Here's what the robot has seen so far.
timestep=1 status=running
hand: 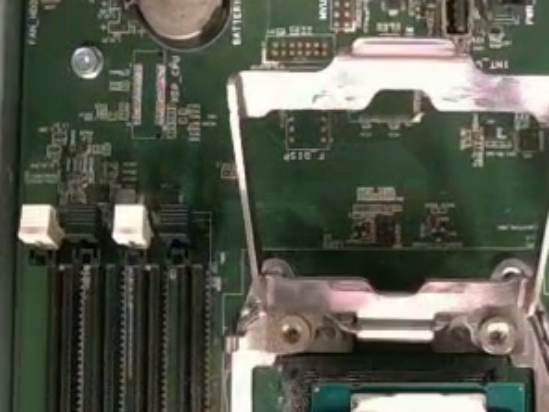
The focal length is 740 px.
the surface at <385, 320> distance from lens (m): 0.165
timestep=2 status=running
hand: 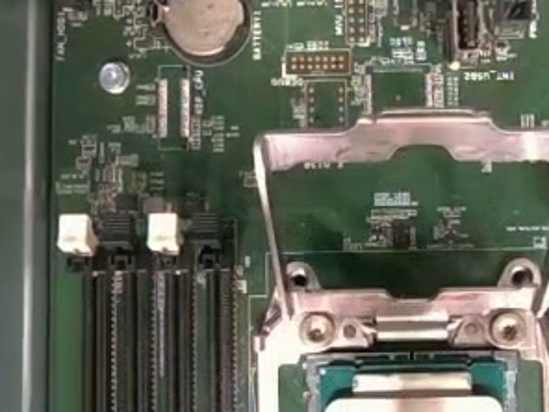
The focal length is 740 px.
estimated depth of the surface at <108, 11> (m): 0.196
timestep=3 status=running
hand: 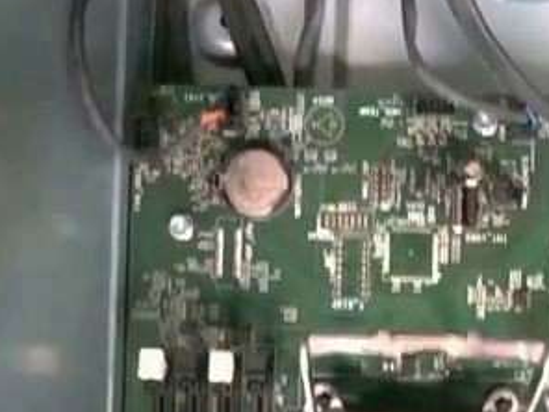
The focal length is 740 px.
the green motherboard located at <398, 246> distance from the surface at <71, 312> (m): 0.096
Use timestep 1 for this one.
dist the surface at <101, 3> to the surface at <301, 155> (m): 0.062
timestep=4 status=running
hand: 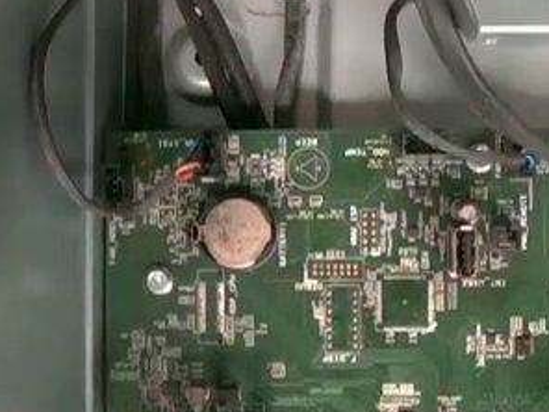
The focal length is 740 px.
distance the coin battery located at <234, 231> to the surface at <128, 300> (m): 0.039
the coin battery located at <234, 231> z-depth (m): 0.215
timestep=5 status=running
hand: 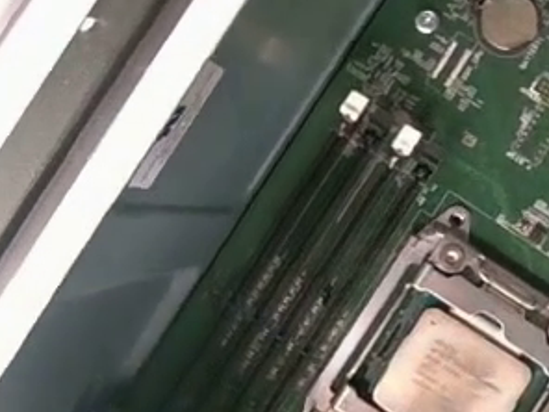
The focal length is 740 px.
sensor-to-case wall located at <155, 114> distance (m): 0.112
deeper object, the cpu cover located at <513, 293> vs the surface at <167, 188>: cpu cover located at <513, 293>
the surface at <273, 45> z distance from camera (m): 0.179
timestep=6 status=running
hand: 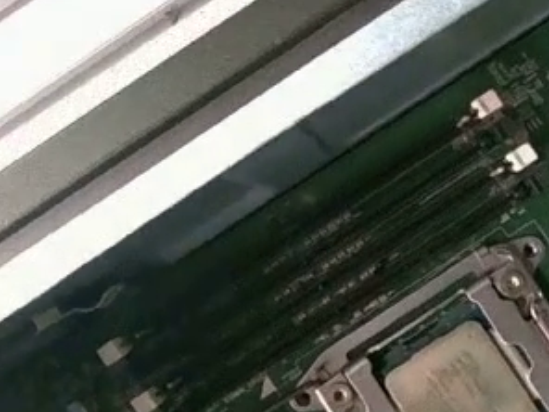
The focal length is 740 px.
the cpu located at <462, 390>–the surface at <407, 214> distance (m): 0.062
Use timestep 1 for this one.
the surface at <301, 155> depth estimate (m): 0.176
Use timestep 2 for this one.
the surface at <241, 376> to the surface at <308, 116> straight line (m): 0.067
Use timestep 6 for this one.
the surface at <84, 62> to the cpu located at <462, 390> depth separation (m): 0.056
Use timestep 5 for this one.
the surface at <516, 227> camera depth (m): 0.246
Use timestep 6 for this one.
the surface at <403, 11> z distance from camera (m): 0.106
